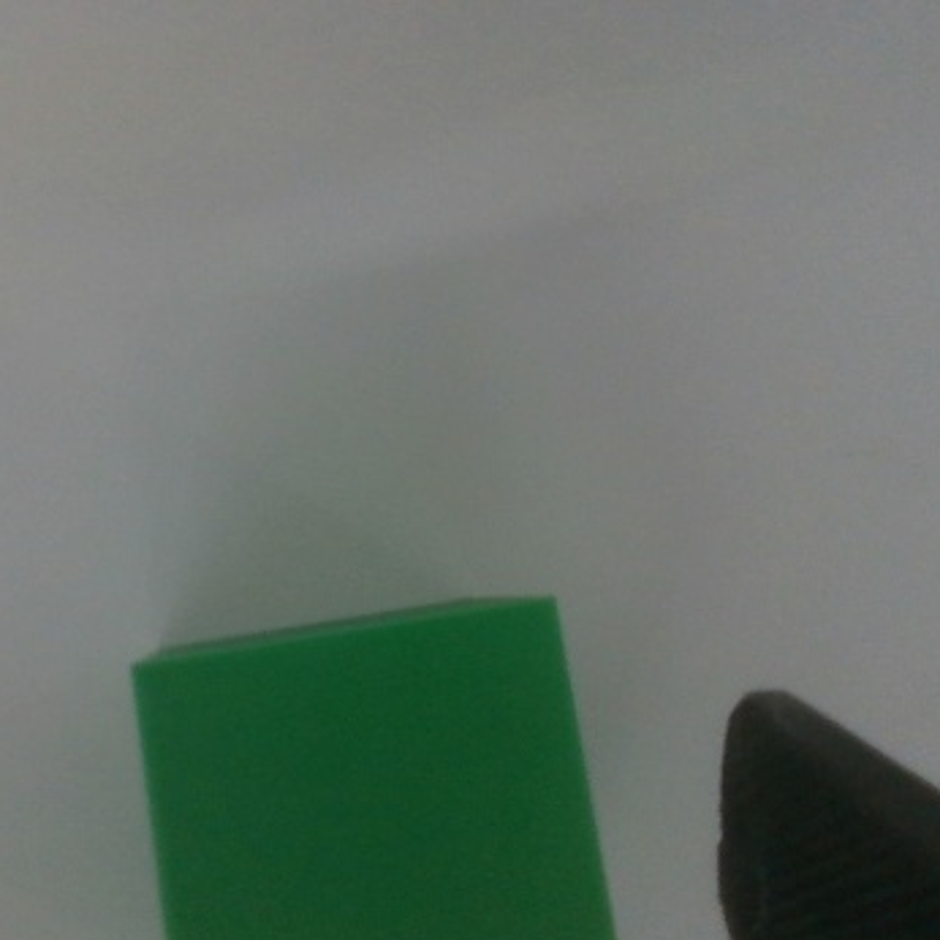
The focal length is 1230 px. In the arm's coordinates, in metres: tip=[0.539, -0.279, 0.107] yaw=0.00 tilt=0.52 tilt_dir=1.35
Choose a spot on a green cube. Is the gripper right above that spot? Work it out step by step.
Green cube: pixel (381, 791)
Where the gripper would land: (336, 791)
Gap right in the picture: about 0.005 m
Gap up in the picture: about 0.000 m
Picture right, in the arm's axes = (cos(yaw), sin(yaw)) = (cos(0.00), sin(0.00)) = (1.000, 0.000)
Picture up, in the arm's axes = (-sin(yaw), cos(yaw)) = (0.000, 1.000)
Move = gap right * picture right + gap up * picture up = 0.005 * (1.000, 0.000) + 0.000 * (0.000, 1.000) = (0.005, 0.000) m
New position = tip + move = (0.539, -0.279) + (0.005, 0.000) = (0.544, -0.279) m
Distance to move = sqrt(0.005^2 + 0.000^2) = 0.005 m
Lined up (within 0.02 m)? 0.005 < 0.02, so yes
